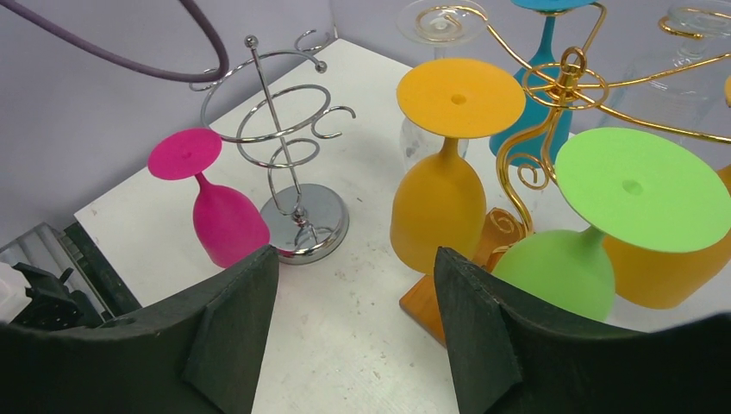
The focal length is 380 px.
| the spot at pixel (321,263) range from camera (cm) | 56 |
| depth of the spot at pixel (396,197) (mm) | 316 |
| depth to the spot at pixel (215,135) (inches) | 15 |
